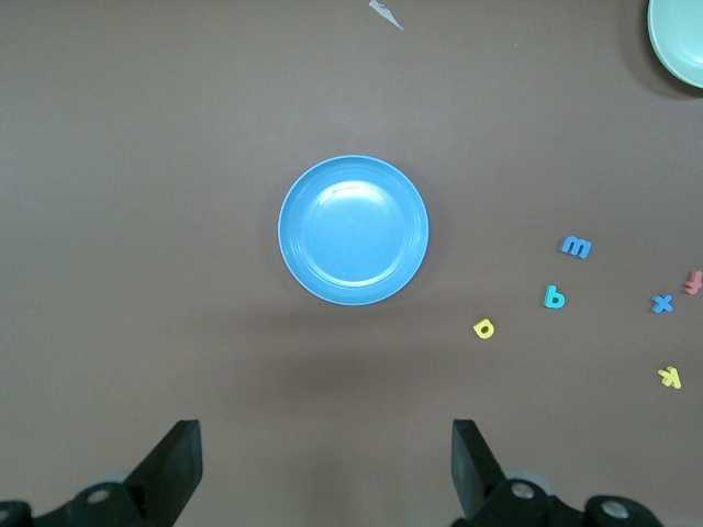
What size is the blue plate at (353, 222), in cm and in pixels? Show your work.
Real size ≈ 19.6 cm
Edge pixels: (353, 155), (353, 304)
Apparent size = 304 - 155 = 149 px
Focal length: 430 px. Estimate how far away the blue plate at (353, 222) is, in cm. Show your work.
Distance = focal length · real size / apparent size = 430 · 19.6 / 149 = 56.6 cm
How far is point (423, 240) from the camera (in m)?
0.560
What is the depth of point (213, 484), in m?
0.638
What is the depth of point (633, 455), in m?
0.627
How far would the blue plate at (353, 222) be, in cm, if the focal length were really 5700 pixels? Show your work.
Distance = focal length · real size / apparent size = 5700 · 19.6 / 149 = 749.8 cm
